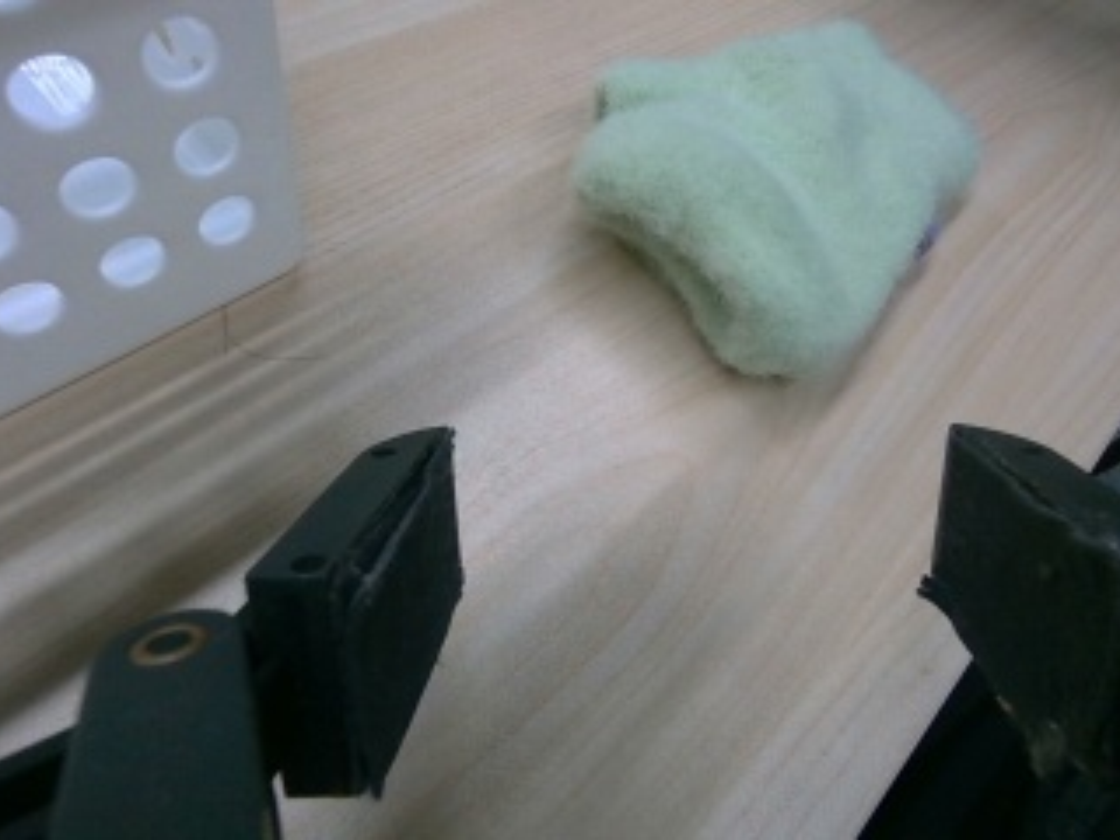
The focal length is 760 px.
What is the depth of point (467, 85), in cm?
18.2
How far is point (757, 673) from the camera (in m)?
0.126
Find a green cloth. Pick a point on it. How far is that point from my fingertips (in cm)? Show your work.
Where the fingertips would meet: at (709, 463), depth: about 11.2 cm
Green cloth: at (778, 166), depth: about 15.9 cm
Ahead = object depth - fingertip depth = 15.9 - 11.2 = 4.7 cm
Right of the fingertips: about 1.9 cm
Down from the fingertips: about -6.0 cm
Distance = sqrt(ahead^2 + right^2 + down^2) = sqrt(4.7^2 + 1.9^2 + (-6.0)^2) = 7.9 cm
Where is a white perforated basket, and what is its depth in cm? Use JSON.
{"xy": [96, 180], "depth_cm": 9.8}
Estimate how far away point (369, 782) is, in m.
0.069
